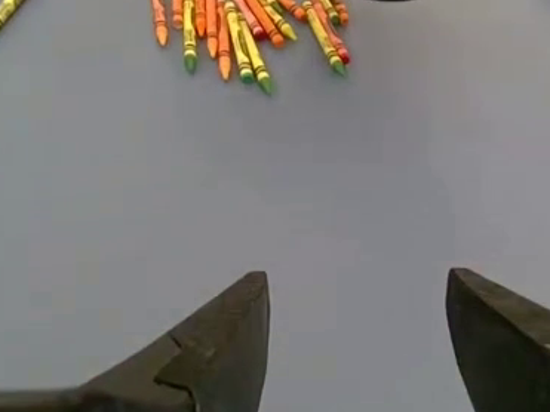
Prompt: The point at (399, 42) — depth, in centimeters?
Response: 40.7cm

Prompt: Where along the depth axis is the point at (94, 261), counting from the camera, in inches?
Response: 10.4in

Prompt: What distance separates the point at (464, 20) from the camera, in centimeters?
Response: 43.8cm

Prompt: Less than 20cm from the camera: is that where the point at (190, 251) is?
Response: No

